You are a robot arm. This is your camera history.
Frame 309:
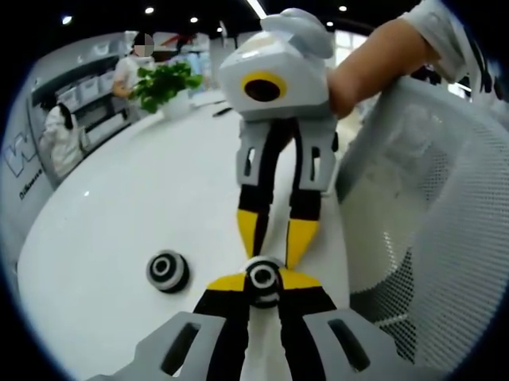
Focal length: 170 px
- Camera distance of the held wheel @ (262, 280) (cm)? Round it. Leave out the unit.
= 12
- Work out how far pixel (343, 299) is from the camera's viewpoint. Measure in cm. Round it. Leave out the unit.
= 11
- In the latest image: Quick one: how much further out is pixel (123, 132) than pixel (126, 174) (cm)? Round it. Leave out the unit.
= 47
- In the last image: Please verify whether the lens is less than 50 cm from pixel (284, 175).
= Yes.
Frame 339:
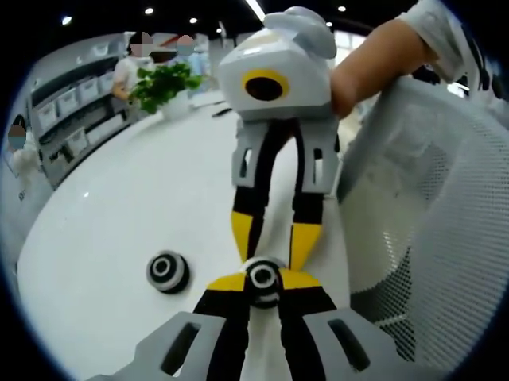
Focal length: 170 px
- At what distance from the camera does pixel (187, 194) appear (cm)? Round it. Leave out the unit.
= 23
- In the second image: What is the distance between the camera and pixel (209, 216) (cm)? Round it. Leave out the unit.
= 19
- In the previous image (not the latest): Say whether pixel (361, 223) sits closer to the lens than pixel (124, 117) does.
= Yes.
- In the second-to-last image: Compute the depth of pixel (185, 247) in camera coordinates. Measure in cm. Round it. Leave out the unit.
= 16
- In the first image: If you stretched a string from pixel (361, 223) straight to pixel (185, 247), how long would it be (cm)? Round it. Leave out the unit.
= 22
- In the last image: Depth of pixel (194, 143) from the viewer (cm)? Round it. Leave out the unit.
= 38
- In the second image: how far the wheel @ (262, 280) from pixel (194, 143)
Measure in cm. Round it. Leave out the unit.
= 36
